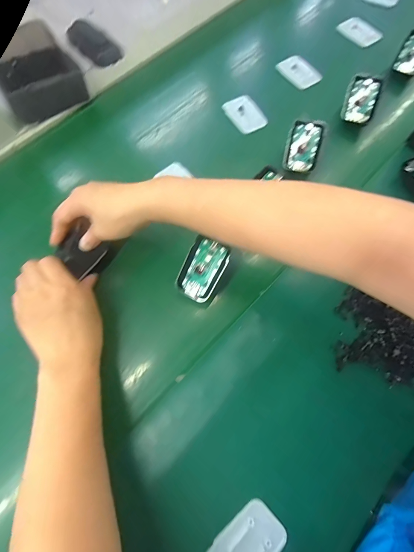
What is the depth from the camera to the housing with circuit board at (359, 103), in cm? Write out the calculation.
Opposite edges: (368, 75), (353, 124)
Actual size across the view ~ 7.3 cm
Apparent size = sqrt((368 - 353)**2 + (124 - 75)**2) = 51 px
Focal length ~ 290 px
Depth = focal length * actual size / apparent size = 290 * 7.3 / 51 = 41.5 cm
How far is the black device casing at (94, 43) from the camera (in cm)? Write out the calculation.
Opposite edges: (71, 24), (115, 63)
Actual size across the view ~ 10.0 cm
Apparent size = sqrt((115 - 71)**2 + (63 - 24)**2) = 59 px
Depth = focal length * actual size / apparent size = 290 * 10.0 / 59 = 49.2 cm
